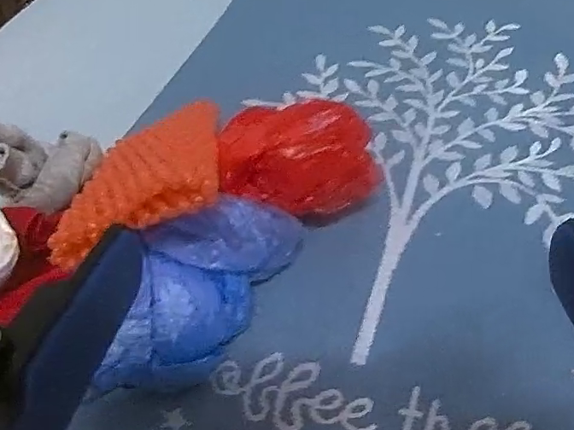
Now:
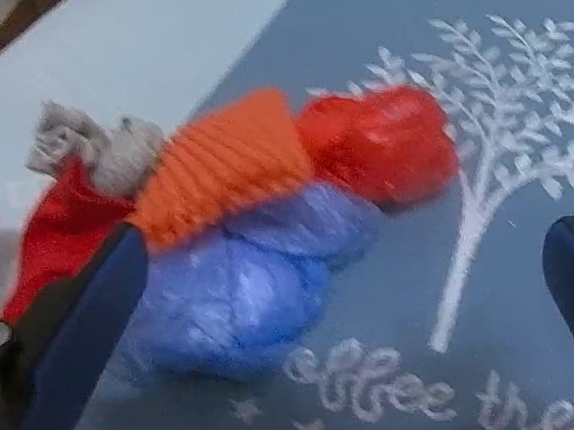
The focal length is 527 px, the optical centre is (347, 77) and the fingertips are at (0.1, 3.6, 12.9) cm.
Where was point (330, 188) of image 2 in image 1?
[250, 202]
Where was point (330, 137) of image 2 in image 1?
[250, 151]
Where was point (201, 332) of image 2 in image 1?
[121, 346]
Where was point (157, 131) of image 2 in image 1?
[94, 145]
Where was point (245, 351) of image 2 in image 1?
[166, 365]
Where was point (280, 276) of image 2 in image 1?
[199, 290]
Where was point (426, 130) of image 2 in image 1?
[345, 142]
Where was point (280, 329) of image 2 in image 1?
[200, 344]
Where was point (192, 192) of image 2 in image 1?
[109, 213]
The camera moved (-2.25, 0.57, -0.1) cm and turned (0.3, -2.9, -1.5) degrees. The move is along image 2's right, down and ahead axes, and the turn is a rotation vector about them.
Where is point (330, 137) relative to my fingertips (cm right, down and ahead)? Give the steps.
In image 1: (250, 151)
Lens distortion: small
Without the rotation = (250, 151) rotated by (-0.3, 2.9, 1.5) degrees = (275, 151)
Parallax in x = 275 - 330 = -55 px
Pixels from centre = 275 - 347 = -72 px
Depth = (focal length * move right - pixels from centre * move ahead) / parallax = (527 * (-2.25) - (-72) * (-0.1)) / (-55) = (-1185.75 - 7.2) / (-55) = -1192.95 / (-55) = 21.7 cm
Right of the camera = (x - centre x) * depth / focal length = (330 - 347) * 21.7 / 527 = -0.7 cm
Down from the camera = (y - centre y) * depth / focal length = (137 - 77) * 21.7 / 527 = 2.5 cm
Offset = (right, down, depth) - fingertips = (-0.7, 2.5, 21.7) - (0.1, 3.6, 12.9) = (-0.8, -1.1, 8.8) cm
Between the fingers? no
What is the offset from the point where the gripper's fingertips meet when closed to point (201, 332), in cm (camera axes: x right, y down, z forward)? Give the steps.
In image 1: (121, 346)
Lens distortion: too large to triangulate
Depth by eye: about 15.4 cm
Right of the camera: about -4.8 cm
Down from the camera: about 8.4 cm
Offset = (right, down, depth) - fingertips = (-4.8, 8.4, 15.4) - (0.1, 3.6, 12.9) = (-4.9, 4.8, 2.5) cm
Between the fingers? no
